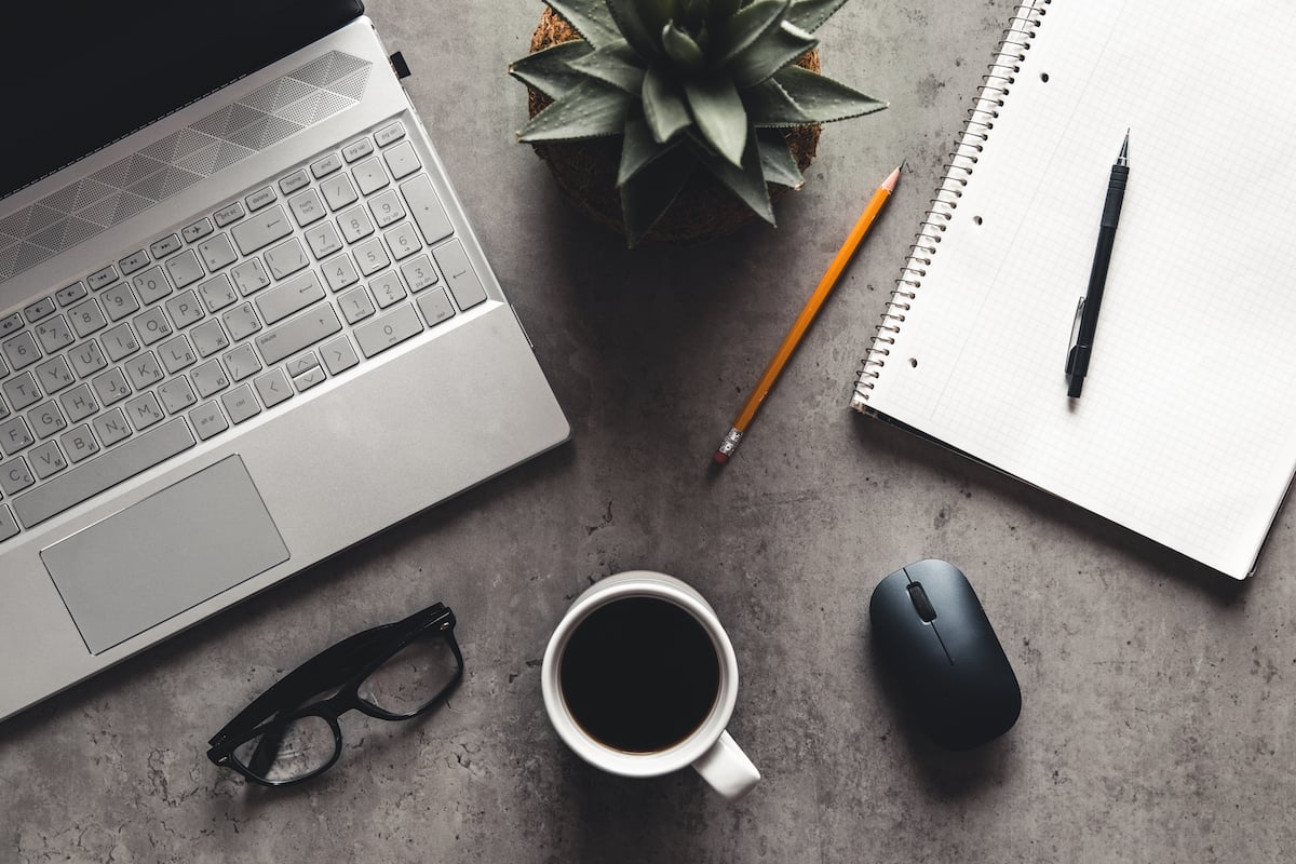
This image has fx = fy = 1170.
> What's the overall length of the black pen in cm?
13.9 cm
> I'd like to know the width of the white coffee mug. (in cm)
9.0 cm
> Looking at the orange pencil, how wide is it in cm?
0.7 cm
